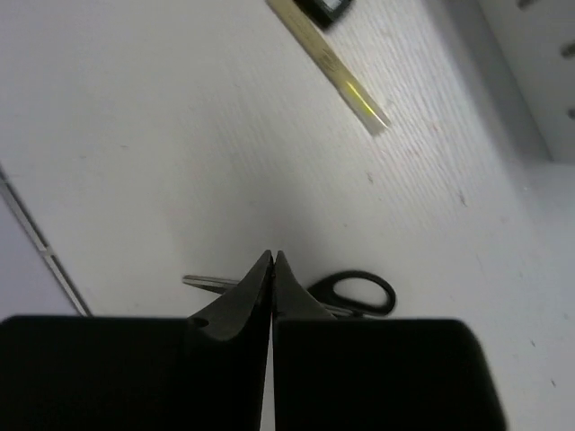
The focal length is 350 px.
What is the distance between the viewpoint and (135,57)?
242 millimetres

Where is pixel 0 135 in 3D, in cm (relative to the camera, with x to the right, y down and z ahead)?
(-22.2, -6.6, 26.8)

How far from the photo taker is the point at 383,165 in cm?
23.5

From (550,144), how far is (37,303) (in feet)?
1.309

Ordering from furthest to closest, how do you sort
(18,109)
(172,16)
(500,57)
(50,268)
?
(50,268), (18,109), (172,16), (500,57)

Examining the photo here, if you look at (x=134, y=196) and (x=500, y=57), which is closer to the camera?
(x=500, y=57)

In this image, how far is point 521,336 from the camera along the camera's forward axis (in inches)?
9.66

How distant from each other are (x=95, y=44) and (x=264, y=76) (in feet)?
0.404

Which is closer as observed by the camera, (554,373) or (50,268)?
(554,373)

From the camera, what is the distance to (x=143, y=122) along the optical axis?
9.86 inches

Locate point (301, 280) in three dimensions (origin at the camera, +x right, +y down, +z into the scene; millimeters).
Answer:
(10, 44, 258)

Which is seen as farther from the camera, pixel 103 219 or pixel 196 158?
pixel 103 219

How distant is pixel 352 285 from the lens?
0.833 ft

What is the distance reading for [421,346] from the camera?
0.105ft

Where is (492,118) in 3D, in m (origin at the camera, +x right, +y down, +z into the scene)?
(0.129, -0.065, 0.220)

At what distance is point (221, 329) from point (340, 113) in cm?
19.1

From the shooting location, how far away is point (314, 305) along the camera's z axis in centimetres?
9.0

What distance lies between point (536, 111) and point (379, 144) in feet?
0.306

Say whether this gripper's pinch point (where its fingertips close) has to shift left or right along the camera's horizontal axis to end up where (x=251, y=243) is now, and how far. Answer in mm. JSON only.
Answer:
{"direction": "left", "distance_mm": 20}

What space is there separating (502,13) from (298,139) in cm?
13.4

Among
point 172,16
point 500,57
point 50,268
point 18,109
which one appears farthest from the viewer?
point 50,268

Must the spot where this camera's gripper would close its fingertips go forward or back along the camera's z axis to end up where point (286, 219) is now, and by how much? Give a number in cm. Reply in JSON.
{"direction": "forward", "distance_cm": 10.1}

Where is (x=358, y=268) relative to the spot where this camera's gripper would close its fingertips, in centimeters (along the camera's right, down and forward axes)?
(5.6, 1.8, 10.2)

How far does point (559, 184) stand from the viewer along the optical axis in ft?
0.730

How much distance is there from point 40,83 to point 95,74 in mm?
45

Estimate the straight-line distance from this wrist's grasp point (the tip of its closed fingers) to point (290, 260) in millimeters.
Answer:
108

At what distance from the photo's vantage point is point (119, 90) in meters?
0.248
